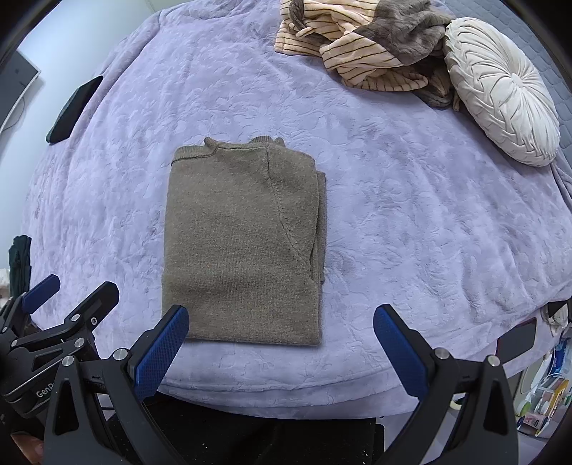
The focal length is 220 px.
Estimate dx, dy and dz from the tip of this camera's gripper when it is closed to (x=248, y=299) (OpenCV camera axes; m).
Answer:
(-0.035, 0.023, 0.101)

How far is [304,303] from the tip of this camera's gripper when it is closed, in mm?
95

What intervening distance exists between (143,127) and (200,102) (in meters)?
0.139

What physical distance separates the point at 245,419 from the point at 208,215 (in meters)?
0.295

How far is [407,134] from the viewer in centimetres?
29.4

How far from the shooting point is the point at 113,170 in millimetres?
344

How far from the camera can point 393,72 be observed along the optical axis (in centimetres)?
30.8

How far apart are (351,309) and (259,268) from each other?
120 millimetres

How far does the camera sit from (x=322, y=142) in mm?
305

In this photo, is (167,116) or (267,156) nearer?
(267,156)

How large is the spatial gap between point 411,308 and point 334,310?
0.100 m

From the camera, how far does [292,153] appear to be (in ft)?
0.853

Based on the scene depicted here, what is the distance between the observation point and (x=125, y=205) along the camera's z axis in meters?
0.321

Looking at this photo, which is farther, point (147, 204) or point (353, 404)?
point (147, 204)

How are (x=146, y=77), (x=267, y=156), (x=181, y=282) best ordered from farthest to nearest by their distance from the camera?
(x=146, y=77) > (x=267, y=156) > (x=181, y=282)

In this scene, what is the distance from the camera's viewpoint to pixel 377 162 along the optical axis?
0.290 meters

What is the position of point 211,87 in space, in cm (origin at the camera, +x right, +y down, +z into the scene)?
(-14.2, -32.4, 35.6)

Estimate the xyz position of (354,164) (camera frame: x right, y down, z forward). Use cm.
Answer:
(10.7, -11.4, 29.3)

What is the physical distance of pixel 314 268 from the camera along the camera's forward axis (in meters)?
0.239

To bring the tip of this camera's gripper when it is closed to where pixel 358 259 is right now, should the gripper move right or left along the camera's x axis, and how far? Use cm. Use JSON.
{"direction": "right", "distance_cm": 9.5}

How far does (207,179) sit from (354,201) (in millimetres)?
200

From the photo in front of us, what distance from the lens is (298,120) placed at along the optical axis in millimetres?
319

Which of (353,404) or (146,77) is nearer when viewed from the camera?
(353,404)

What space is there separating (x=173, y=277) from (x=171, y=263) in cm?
1.8

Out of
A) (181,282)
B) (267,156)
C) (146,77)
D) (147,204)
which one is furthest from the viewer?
(146,77)

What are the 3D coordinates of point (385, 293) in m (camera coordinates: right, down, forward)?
(0.129, 0.061, 0.243)

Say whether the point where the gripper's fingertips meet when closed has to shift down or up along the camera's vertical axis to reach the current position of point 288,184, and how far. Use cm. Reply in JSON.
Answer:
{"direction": "up", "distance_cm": 10.6}
